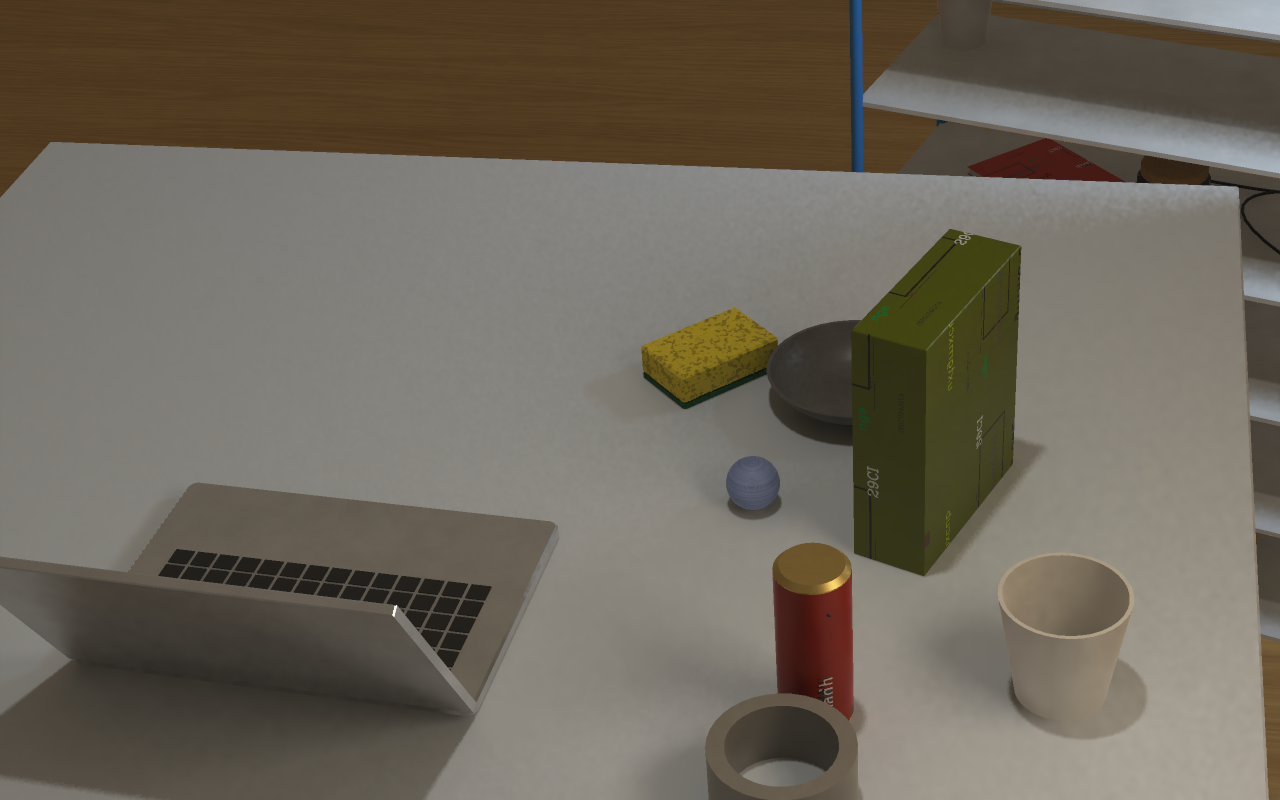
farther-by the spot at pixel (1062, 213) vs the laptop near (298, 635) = 0.63 metres
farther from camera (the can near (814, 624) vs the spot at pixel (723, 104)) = The spot at pixel (723, 104)
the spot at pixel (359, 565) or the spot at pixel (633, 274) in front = The spot at pixel (359, 565)
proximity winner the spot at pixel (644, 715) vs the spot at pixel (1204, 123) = The spot at pixel (644, 715)
